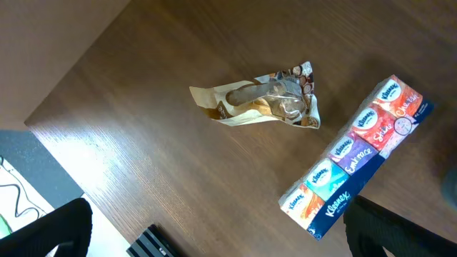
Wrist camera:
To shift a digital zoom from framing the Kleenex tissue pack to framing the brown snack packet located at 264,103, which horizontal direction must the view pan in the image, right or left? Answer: Left
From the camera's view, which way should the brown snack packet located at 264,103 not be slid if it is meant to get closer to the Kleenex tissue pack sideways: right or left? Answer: Left
